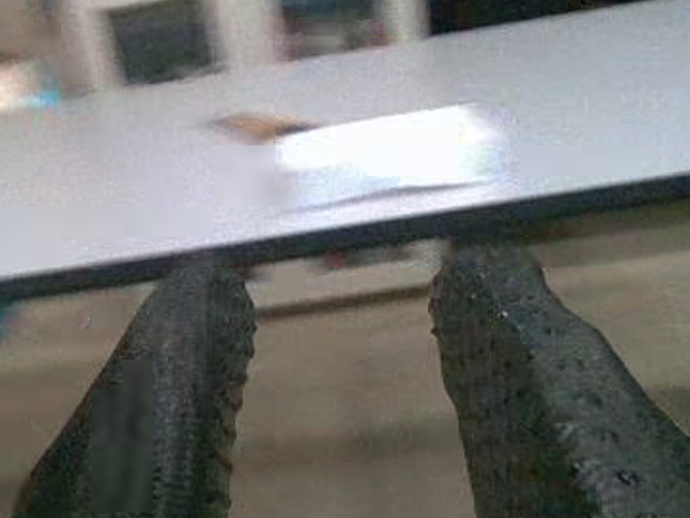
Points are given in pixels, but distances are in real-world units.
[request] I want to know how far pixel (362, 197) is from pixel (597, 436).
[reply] roughly 50.0 cm
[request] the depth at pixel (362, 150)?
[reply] roughly 58.1 cm
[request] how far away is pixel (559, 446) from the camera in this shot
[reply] roughly 6.6 cm
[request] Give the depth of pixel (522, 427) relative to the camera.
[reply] roughly 7.2 cm
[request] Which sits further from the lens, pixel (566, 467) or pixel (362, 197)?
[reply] pixel (362, 197)
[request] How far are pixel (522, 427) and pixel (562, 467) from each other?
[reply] roughly 0.7 cm
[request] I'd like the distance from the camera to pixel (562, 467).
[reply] roughly 6.5 cm
